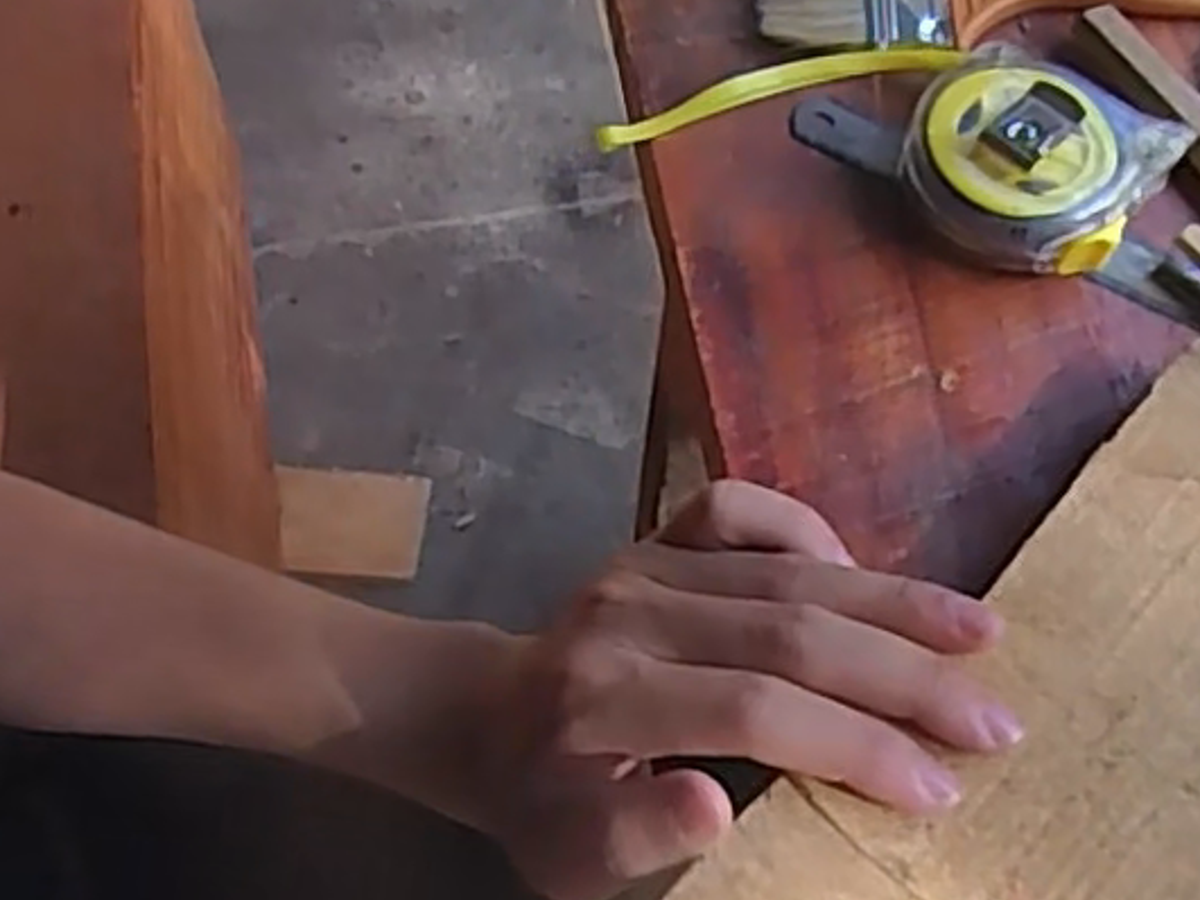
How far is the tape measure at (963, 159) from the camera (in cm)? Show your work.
Edges: (616, 125), (1096, 272)
Physical size ≈ 15.7 cm
Apparent size = √((1096 - 616)² + (272 - 125)²) = 502 px
Focal length ≈ 1300 px
Distance = focal length × physical size / apparent size = 1300 × 15.7 / 502 = 40.7 cm
